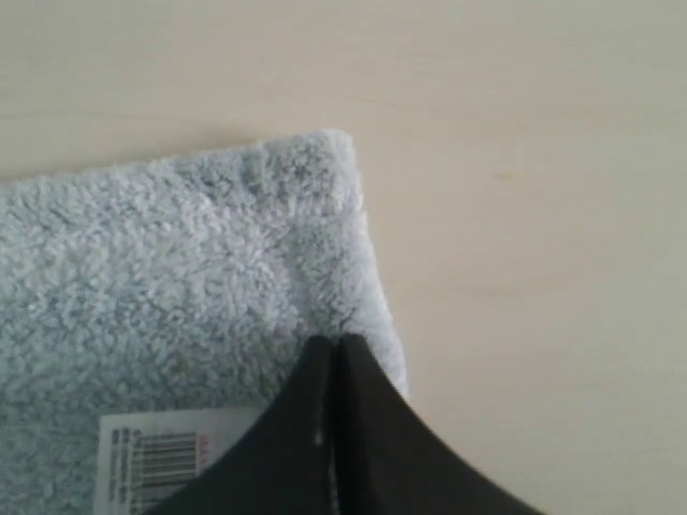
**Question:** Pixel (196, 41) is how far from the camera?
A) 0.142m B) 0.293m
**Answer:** A

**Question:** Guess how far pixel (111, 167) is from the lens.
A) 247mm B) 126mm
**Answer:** B

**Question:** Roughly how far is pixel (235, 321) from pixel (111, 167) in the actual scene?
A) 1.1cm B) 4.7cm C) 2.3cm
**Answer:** B

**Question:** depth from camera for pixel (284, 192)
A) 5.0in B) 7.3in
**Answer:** A

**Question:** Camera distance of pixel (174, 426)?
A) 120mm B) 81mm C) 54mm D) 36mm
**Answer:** A

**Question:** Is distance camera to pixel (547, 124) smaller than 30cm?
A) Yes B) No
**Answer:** A

